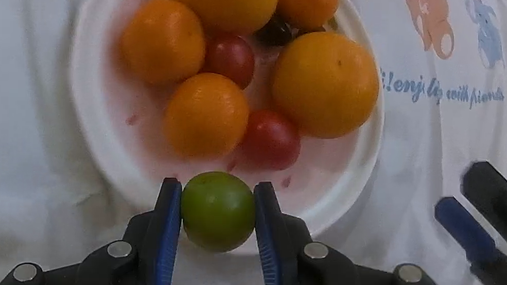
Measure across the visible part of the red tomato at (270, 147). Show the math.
Real size ≈ 3.0 cm
Edge pixels: (264, 168), (280, 114)
Apparent size = √((280 − 264)² + (168 − 114)²) = 56 px
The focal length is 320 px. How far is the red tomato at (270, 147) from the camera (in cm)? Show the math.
Depth = focal length × real size / apparent size = 320 × 3.0 / 56 = 17.1 cm
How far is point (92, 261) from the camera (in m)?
0.071
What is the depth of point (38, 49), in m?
0.139
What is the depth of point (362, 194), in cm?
19.7
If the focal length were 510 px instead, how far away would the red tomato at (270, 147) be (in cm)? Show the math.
Depth = focal length × real size / apparent size = 510 × 3.0 / 56 = 27.3 cm
